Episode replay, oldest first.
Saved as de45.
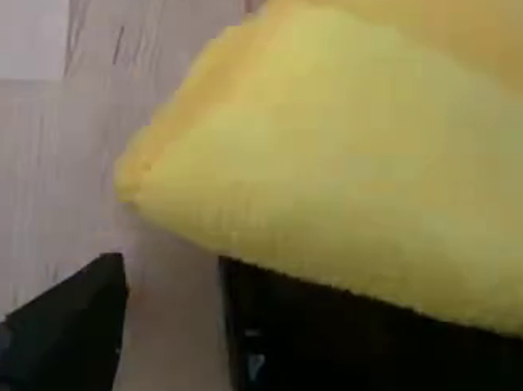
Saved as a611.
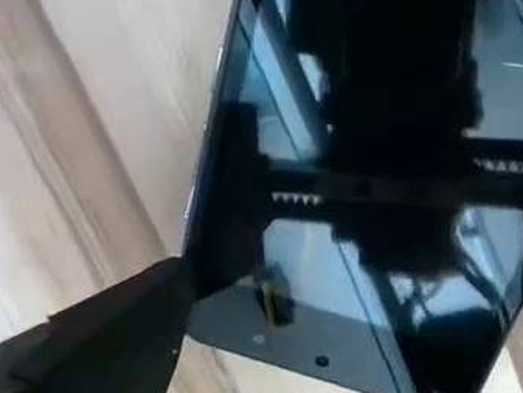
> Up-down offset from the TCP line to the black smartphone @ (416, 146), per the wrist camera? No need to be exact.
In gripper coordinates, the vertical delta from the gripper's pointing axis to the black smartphone @ (416, 146) is 3 cm up.
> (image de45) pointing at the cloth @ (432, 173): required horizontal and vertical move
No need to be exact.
The alignment correction needed for the cloth @ (432, 173) in the tool frame is 3 cm right and 3 cm up.
